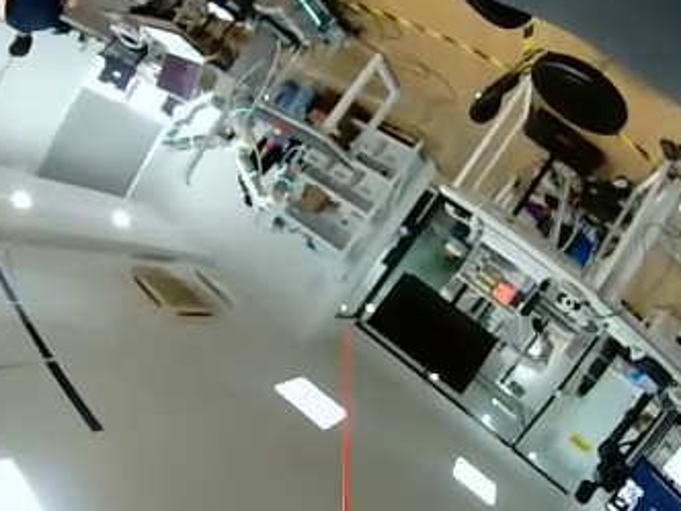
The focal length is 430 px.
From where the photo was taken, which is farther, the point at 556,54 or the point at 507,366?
the point at 507,366

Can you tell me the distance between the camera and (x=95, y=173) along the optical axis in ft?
17.494

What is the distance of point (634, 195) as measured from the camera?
1.905 m

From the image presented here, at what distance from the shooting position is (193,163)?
2788 mm

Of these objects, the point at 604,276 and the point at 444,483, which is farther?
the point at 444,483

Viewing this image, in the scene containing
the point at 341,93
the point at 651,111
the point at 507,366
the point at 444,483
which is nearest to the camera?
the point at 651,111

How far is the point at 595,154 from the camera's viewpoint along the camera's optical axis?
1933 millimetres

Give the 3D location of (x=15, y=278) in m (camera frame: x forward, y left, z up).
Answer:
(2.574, 2.417, -0.033)

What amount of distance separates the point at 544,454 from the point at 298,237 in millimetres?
4649

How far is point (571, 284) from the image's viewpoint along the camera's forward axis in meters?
1.610

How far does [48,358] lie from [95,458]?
31.12 inches

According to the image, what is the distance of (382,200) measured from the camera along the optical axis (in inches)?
177.93

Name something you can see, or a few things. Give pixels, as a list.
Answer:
- thin red tape strand [347, 481]

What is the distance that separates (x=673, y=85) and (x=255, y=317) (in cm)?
474.1

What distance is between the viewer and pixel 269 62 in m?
2.481

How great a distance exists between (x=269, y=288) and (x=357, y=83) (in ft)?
10.055

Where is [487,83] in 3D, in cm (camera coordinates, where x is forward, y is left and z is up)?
(218.4, -79.1, 98.8)

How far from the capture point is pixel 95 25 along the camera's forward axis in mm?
3515
